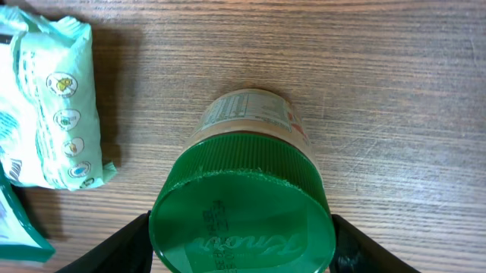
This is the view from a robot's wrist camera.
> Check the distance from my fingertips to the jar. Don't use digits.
Two centimetres.
